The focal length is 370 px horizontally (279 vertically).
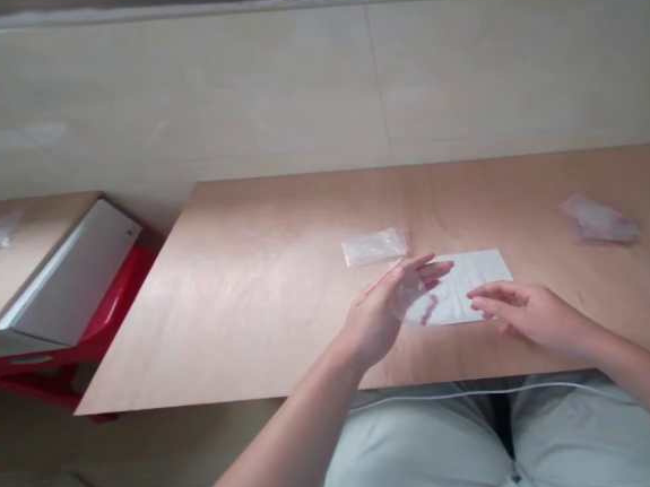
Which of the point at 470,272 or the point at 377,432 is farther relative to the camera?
the point at 470,272

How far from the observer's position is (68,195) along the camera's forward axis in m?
0.906

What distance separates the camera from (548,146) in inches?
25.17

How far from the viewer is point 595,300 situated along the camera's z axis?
436mm

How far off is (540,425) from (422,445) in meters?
0.143

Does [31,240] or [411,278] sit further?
[31,240]

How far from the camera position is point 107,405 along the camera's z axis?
0.532 meters

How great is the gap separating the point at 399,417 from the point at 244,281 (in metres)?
0.331

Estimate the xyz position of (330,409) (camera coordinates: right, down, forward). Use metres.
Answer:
(0.008, 0.194, 0.357)

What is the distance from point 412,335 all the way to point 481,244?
211mm

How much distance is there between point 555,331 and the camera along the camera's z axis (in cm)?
32.5

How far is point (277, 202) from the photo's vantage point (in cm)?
73.6

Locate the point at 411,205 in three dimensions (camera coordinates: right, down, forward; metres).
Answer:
(0.155, -0.091, 0.645)

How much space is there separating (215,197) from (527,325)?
2.102ft

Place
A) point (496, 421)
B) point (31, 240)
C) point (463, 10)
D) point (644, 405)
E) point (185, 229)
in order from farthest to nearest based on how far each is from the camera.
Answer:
point (31, 240)
point (185, 229)
point (496, 421)
point (463, 10)
point (644, 405)

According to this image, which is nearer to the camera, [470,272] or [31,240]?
[470,272]

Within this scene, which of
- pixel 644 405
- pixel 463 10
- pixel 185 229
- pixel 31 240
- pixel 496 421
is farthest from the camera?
pixel 31 240

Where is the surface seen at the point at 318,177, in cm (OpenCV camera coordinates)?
(-1.3, -18.2, 77.6)

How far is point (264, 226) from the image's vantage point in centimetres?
69.5

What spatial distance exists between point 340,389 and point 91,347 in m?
0.629

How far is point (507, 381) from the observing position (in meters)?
0.536

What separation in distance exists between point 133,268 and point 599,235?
901 mm

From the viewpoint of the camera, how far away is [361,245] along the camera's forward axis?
593 mm
